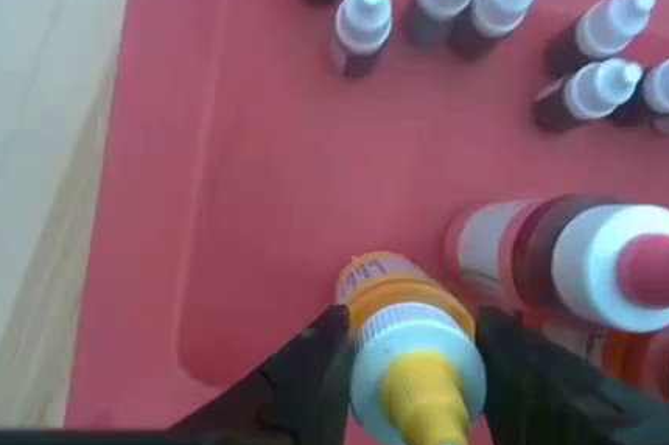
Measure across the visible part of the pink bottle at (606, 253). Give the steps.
Actual span: about 2.6 cm
Endpoints: (596, 325), (614, 204)
Apparent span = sqrt((614 - 596)^2 + (325 - 204)^2) = 122 px
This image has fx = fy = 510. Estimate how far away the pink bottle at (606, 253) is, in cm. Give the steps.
Depth = focal length * actual span / apparent span = 510 * 2.6 / 122 = 10.9 cm
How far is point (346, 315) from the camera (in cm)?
10.3
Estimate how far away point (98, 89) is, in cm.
18.0
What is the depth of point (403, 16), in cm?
19.1
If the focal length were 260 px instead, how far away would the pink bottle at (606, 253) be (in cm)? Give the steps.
Depth = focal length * actual span / apparent span = 260 * 2.6 / 122 = 5.5 cm
